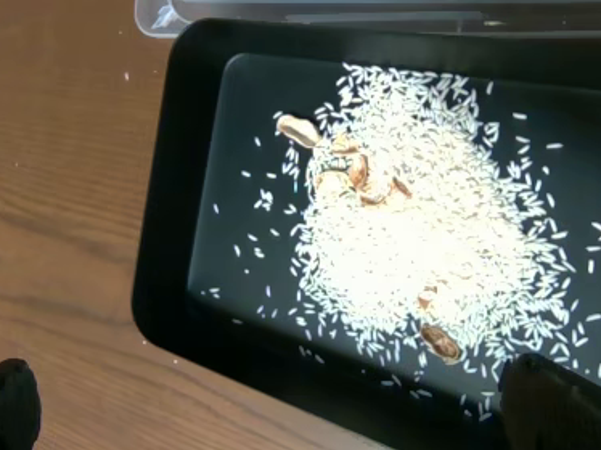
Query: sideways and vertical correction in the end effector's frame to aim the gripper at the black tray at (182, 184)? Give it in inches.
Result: Move 2.0 inches to the left and 2.3 inches down.
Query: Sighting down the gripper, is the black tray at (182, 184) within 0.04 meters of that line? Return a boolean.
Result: False
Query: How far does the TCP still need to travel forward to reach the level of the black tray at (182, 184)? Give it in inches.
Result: 8.6 inches along the approach axis.
